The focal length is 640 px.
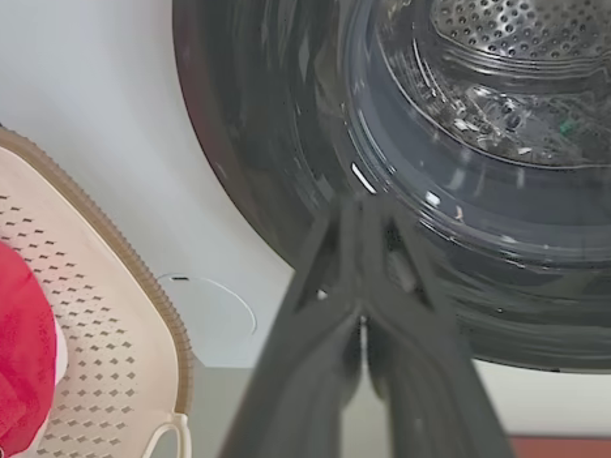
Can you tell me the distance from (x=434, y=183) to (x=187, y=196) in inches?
8.44

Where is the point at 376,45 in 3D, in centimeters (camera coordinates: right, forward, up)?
(4.6, 41.9, 12.3)

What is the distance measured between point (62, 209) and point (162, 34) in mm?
139

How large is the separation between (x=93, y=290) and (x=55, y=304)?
0.041m

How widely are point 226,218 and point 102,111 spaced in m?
0.135

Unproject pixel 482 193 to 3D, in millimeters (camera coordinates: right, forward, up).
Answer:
(134, 488, 26)

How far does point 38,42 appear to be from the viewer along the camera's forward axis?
19.18 inches

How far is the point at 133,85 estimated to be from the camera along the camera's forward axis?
0.489 m

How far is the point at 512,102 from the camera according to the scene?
45.0cm

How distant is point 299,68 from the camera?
0.414 metres

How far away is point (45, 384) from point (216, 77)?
266 mm

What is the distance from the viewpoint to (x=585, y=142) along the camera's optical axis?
458mm

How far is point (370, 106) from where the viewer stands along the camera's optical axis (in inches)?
17.61

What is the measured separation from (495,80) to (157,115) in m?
0.258

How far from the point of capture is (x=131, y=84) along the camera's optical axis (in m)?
0.488

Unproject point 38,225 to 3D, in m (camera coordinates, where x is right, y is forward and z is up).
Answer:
(-0.188, 0.478, 0.005)

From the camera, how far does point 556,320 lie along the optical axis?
1.580 feet

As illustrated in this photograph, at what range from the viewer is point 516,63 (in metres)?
0.426
